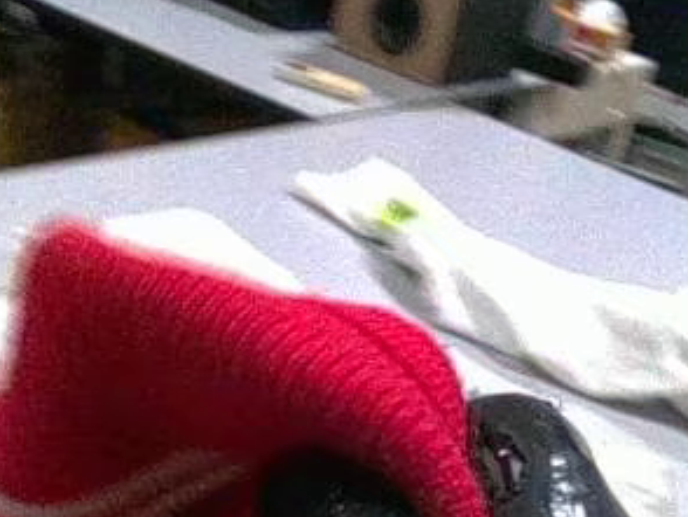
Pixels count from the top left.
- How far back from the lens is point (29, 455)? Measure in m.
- roughly 0.091 m
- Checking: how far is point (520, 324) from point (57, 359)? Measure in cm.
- roughly 70.6 cm
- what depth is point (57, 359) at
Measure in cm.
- roughly 8.3 cm
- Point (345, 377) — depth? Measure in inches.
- roughly 2.7 in
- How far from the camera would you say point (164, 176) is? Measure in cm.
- roughly 91.7 cm
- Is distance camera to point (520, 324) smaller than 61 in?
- yes
